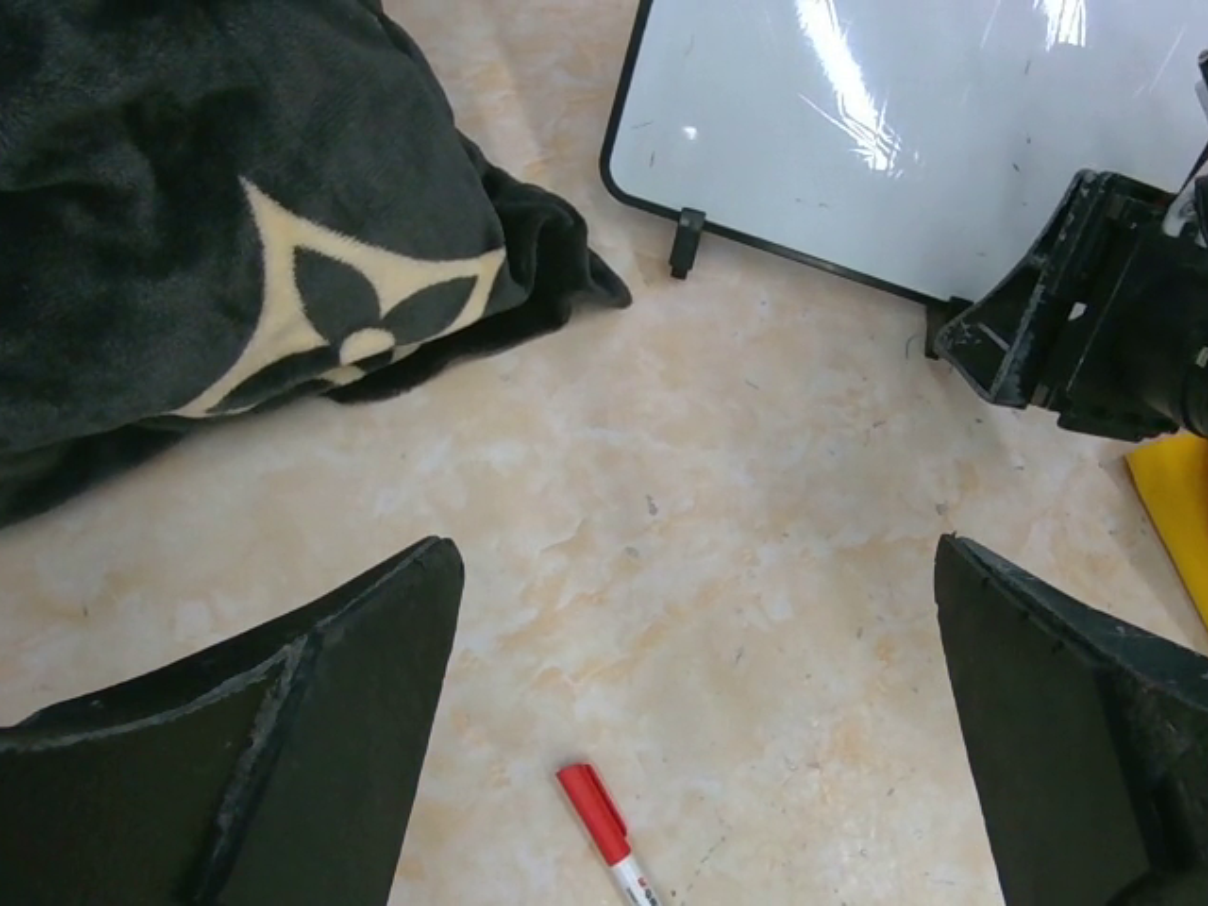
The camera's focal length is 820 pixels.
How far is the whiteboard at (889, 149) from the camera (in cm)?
42.0
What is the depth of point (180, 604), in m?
0.332
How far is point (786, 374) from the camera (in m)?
0.446
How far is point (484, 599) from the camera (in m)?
0.360
